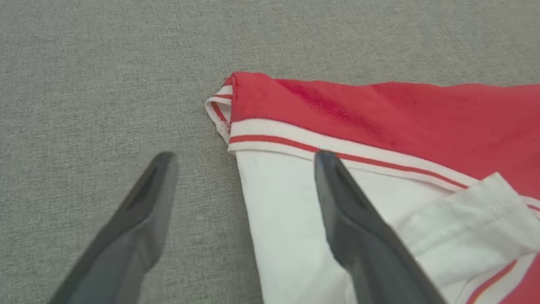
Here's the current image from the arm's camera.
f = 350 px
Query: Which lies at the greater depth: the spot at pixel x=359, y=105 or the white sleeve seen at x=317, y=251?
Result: spot at pixel x=359, y=105
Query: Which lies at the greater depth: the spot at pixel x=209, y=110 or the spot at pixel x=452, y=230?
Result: spot at pixel x=209, y=110
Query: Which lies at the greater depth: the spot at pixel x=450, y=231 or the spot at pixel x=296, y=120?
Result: spot at pixel x=296, y=120
